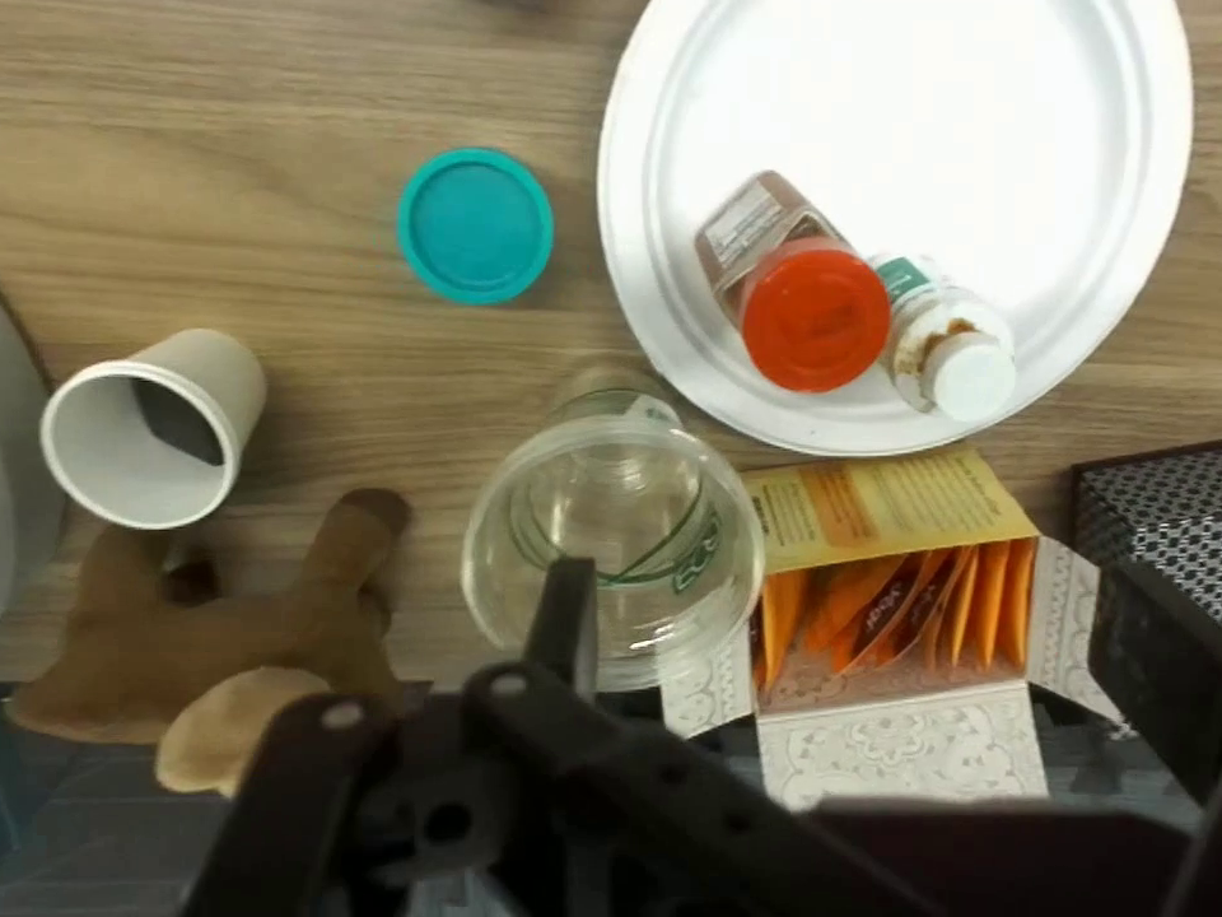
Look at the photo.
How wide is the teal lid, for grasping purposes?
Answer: 50 mm
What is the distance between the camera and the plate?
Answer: 353 mm
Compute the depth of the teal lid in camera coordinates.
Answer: 307 mm
